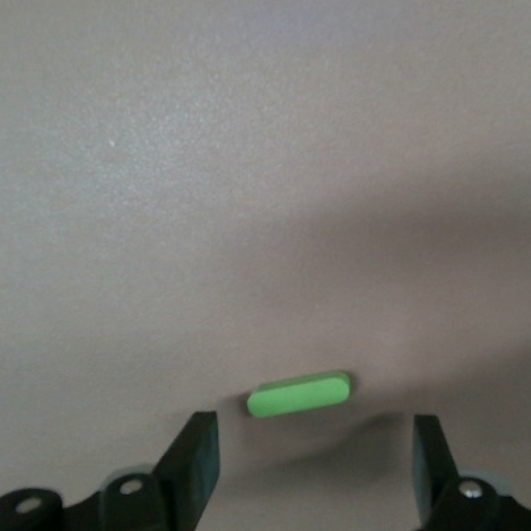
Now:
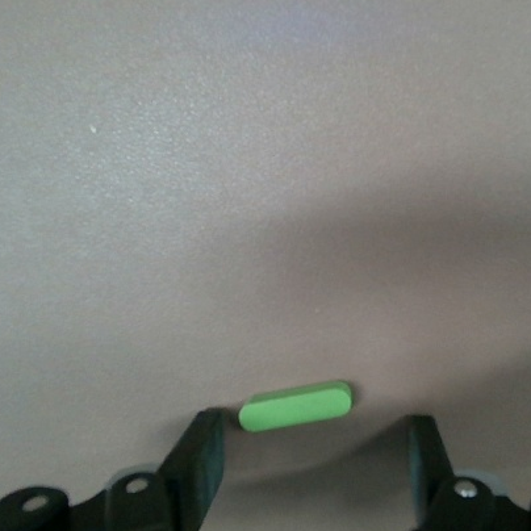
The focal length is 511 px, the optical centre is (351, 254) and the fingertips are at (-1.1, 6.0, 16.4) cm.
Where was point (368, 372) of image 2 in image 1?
[366, 362]
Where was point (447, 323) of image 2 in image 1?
[439, 317]
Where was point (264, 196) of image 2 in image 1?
[269, 202]
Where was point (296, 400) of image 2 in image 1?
[299, 388]
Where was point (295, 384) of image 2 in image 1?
[298, 374]
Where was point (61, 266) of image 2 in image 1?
[83, 267]
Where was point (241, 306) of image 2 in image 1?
[248, 303]
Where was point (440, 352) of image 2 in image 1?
[434, 344]
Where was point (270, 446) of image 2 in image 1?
[277, 430]
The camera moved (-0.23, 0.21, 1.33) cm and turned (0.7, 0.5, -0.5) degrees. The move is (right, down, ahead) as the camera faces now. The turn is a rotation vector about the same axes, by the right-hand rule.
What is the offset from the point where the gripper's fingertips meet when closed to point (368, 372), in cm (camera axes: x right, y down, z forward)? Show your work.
Same point in image 1: (366, 362)
Lens distortion: small
With the camera's turn undone = (366, 362) rotated by (-0.7, -0.5, 0.5) degrees = (361, 369)
Parallax in x = 361 - 368 = -7 px, too small to triangulate
Estimated depth ≈ 15.0 cm
Right of the camera = (x - centre x) × depth / focal length = (368 - 351) × 15.0 / 511 = 0.5 cm
Down from the camera = (y - centre y) × depth / focal length = (372 - 254) × 15.0 / 511 = 3.5 cm
Offset = (right, down, depth) - fingertips = (0.5, 3.5, 15.0) - (-1.1, 6.0, 16.4) = (1.6, -2.5, -1.4) cm
Between the fingers? no
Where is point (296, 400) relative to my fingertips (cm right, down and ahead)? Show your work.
Same point in image 1: (299, 388)
Lens distortion: small
With the camera's turn undone = (299, 388) rotated by (-0.7, -0.5, 0.5) degrees = (293, 394)
Parallax in y = 394 - 400 = -6 px, too small to triangulate
Estimated depth ≈ 14.5 cm
Right of the camera = (x - centre x) × depth / focal length = (296 - 351) × 14.5 / 511 = -1.6 cm
Down from the camera = (y - centre y) × depth / focal length = (400 - 254) × 14.5 / 511 = 4.1 cm
Offset = (right, down, depth) - fingertips = (-1.6, 4.1, 14.5) - (-1.1, 6.0, 16.4) = (-0.5, -1.9, -1.9) cm
Between the fingers? no
